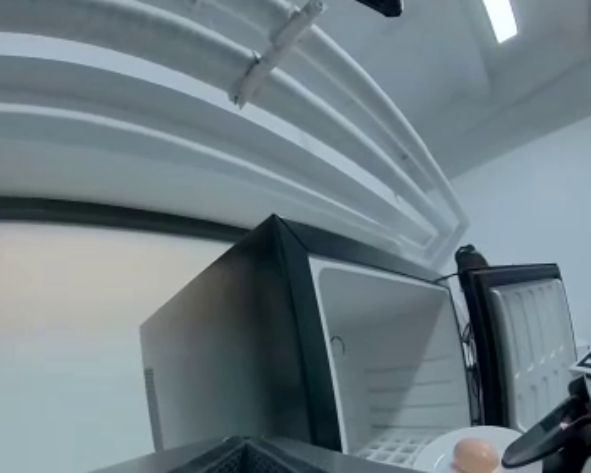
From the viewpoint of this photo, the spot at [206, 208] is 107.6 cm away.
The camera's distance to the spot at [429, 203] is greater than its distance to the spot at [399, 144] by 64.8 cm.
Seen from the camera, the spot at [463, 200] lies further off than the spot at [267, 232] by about 228.5 cm.
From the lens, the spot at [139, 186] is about 84.0 cm away.
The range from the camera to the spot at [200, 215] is 110.0 cm.
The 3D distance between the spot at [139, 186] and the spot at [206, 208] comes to 30.5 cm.
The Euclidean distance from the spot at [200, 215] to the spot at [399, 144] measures 102.5 cm.
